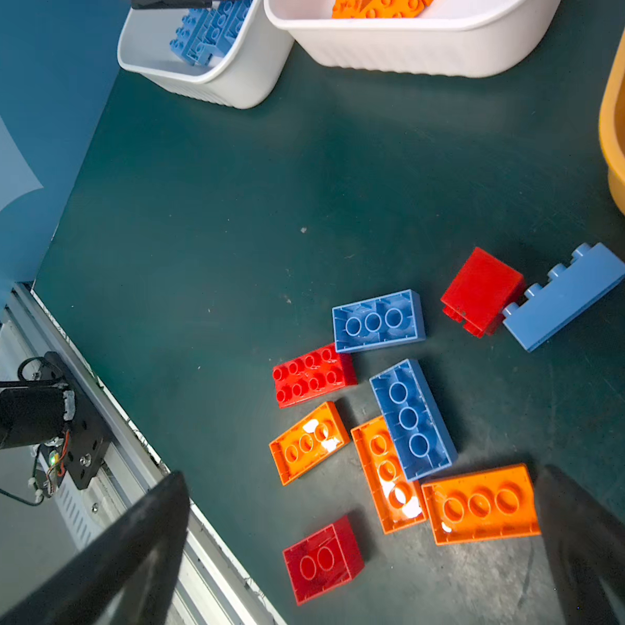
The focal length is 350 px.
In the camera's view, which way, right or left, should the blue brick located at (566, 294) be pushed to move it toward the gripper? Left.
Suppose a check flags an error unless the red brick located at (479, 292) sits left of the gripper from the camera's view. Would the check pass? No.
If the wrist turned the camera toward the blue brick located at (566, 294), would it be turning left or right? Right.
